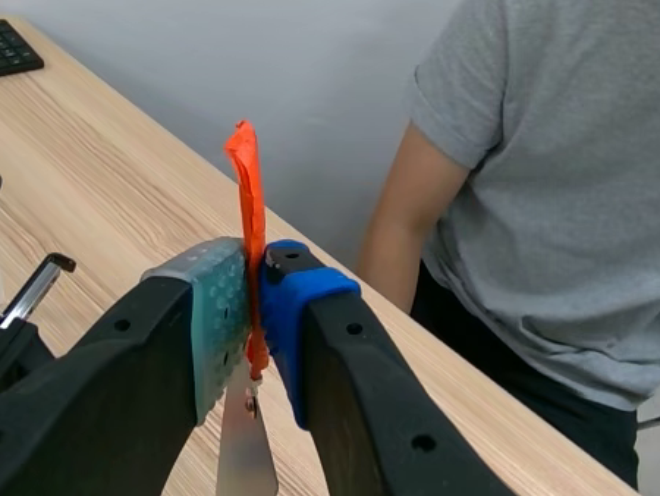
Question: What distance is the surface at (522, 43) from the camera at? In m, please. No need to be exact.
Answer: 0.62 m.

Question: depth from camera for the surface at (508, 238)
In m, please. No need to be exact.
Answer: 0.73 m.

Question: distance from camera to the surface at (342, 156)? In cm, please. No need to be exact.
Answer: 105 cm.

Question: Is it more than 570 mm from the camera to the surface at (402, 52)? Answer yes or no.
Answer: Yes.

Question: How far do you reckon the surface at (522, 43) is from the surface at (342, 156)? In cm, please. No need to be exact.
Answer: 47 cm.

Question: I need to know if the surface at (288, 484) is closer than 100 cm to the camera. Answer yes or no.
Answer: Yes.

